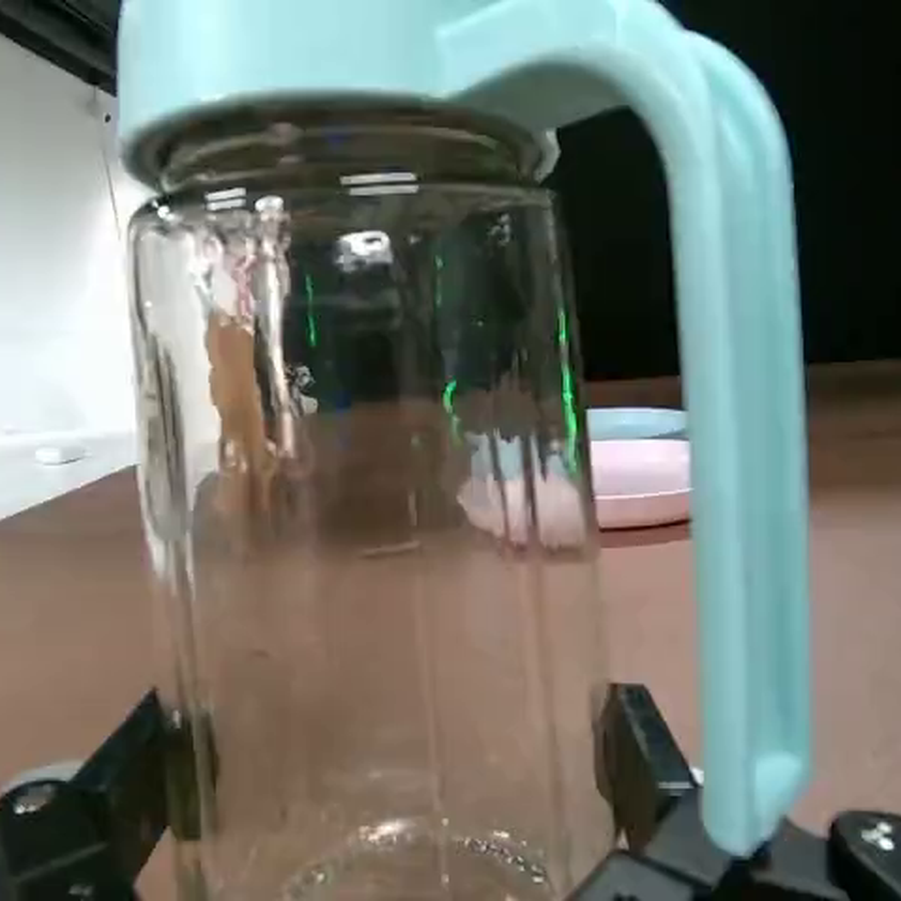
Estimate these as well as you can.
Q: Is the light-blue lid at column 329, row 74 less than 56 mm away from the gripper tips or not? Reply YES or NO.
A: NO
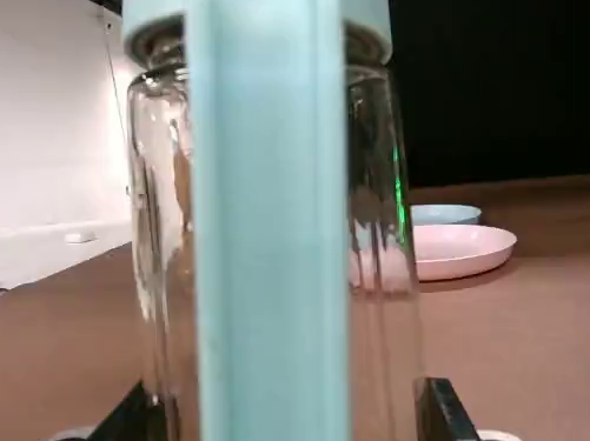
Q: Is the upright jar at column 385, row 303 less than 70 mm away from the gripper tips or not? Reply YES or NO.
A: YES
